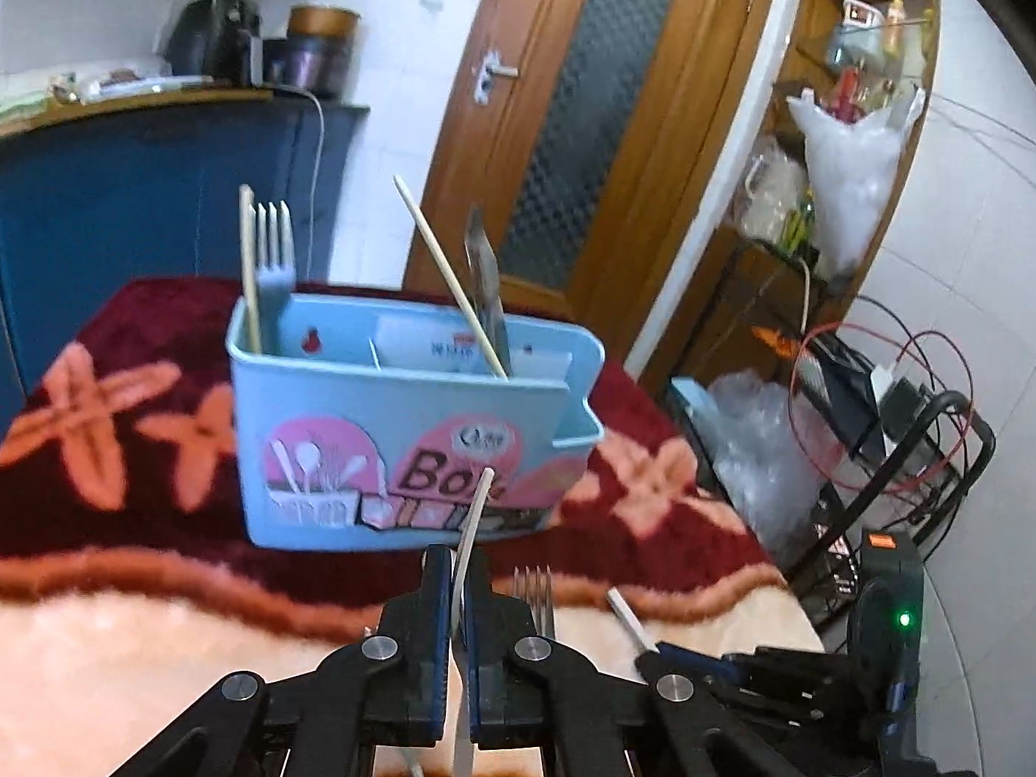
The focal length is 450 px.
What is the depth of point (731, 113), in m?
0.962
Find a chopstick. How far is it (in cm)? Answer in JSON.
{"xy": [416, 212], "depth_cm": 20.0}
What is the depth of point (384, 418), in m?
0.181
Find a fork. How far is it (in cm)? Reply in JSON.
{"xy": [534, 582], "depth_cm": 24.5}
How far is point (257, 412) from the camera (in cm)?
16.7
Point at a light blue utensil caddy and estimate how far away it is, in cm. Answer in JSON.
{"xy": [383, 450], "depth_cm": 19.3}
